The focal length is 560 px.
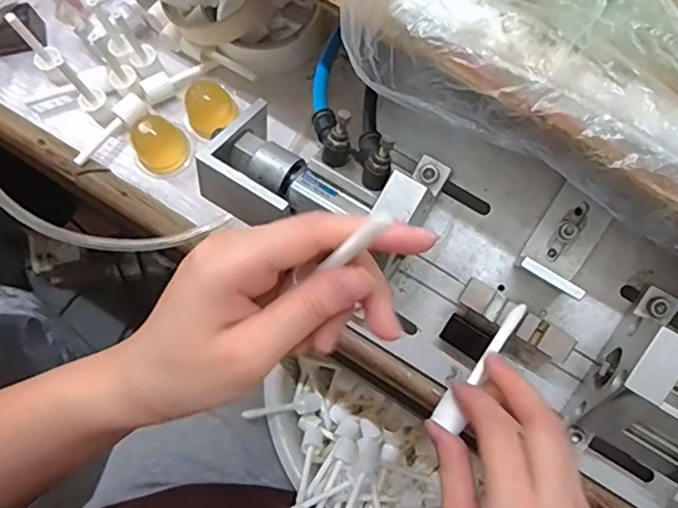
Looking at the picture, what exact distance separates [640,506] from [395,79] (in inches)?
11.64

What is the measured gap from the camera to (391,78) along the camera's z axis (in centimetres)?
28.4

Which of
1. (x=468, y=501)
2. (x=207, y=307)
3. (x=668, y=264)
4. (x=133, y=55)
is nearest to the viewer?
(x=207, y=307)

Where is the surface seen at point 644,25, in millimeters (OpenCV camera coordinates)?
(149, -111, 268)

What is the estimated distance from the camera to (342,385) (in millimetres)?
564

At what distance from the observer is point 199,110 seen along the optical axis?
0.413m

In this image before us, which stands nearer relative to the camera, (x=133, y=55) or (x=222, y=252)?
(x=222, y=252)

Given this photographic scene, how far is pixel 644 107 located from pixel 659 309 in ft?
0.421

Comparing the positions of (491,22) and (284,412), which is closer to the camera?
(491,22)

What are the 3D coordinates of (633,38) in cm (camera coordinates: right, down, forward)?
(14.4, -10.5, 26.8)

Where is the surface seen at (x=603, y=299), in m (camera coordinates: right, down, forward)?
(0.164, 0.028, 0.335)

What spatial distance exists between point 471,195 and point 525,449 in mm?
166

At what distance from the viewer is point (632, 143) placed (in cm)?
23.7

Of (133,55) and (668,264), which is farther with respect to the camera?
(133,55)

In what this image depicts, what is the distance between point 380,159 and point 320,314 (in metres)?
0.110

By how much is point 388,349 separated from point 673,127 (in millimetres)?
210

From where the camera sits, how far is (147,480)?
47.7 cm

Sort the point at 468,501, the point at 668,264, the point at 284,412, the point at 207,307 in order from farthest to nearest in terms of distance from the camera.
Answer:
the point at 284,412
the point at 668,264
the point at 468,501
the point at 207,307

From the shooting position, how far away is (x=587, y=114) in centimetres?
24.0

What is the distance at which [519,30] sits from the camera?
0.849 feet

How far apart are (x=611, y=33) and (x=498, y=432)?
19.9 cm

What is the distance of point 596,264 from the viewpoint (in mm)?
334

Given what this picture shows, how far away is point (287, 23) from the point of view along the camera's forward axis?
459mm
